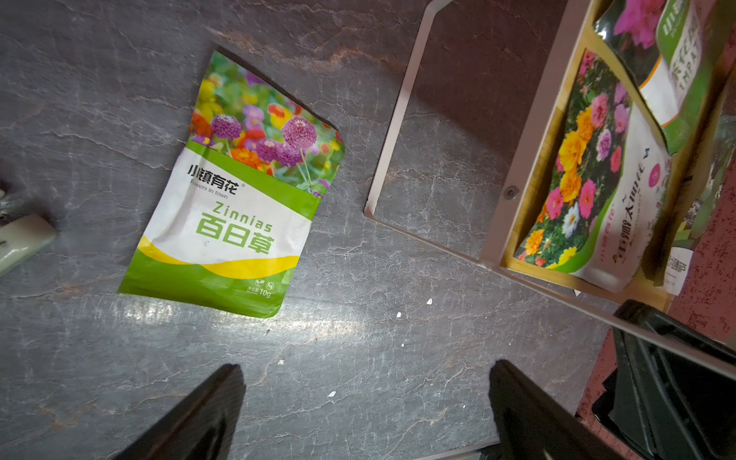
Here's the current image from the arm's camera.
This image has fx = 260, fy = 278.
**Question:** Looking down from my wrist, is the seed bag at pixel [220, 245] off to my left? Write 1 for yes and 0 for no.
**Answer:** 1

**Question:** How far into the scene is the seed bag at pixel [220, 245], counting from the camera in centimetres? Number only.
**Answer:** 21.3

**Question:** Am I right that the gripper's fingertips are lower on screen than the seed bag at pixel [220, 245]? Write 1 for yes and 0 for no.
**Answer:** 1

